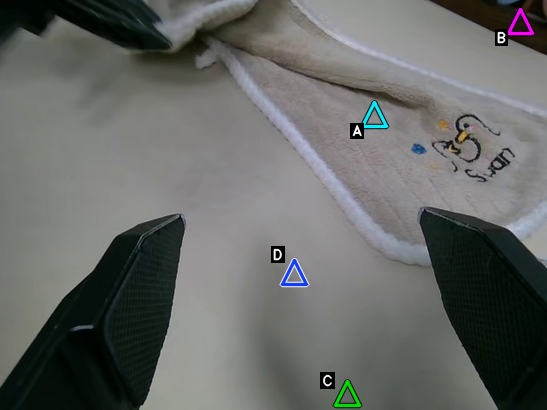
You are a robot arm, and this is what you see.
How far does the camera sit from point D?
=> about 6.5 inches
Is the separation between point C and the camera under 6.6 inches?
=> yes
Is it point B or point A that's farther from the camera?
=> point B
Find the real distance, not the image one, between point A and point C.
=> about 7.5 inches
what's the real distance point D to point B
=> about 15.9 inches
